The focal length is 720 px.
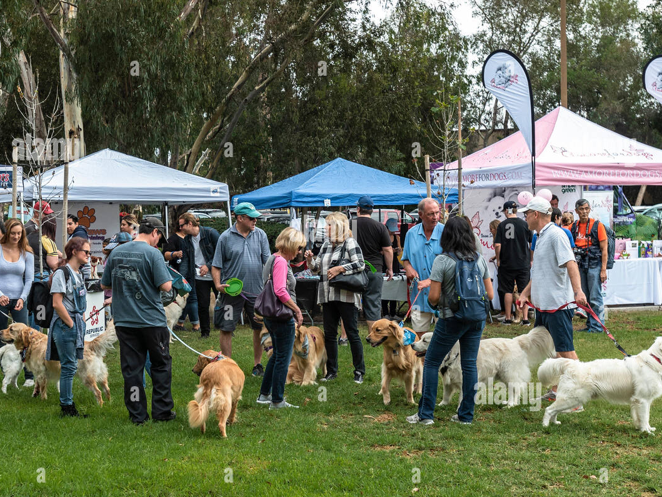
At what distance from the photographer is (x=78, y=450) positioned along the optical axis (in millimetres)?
5415

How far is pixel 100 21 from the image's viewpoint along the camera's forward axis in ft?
62.4

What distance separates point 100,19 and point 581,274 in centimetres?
1406

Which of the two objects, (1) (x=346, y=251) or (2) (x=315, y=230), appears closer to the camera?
(1) (x=346, y=251)

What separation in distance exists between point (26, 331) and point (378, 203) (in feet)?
28.8

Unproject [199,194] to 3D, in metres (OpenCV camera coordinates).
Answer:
(-2.48, -1.02, 13.56)

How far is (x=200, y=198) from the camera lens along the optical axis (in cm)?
1366

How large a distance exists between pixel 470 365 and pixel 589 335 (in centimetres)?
532

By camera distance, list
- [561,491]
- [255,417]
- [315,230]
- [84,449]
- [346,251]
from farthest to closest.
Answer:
[315,230], [346,251], [255,417], [84,449], [561,491]

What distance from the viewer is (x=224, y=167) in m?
32.4

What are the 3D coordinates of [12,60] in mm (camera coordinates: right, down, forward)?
(-8336, -4910, 18827)

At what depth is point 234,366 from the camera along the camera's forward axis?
241 inches

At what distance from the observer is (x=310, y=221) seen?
797 inches

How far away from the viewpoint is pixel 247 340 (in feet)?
35.3

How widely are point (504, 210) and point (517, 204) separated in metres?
0.60

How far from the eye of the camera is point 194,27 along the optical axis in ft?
75.8

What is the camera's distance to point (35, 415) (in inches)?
257

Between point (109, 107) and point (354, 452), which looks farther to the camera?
point (109, 107)

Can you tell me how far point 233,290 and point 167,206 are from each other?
1001 centimetres

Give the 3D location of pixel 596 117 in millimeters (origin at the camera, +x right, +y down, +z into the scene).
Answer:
(16228, -7995, 44326)

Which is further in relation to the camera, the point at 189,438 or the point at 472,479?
the point at 189,438

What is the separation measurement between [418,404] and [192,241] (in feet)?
19.0

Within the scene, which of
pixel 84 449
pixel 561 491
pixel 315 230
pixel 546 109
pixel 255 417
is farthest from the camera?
pixel 546 109
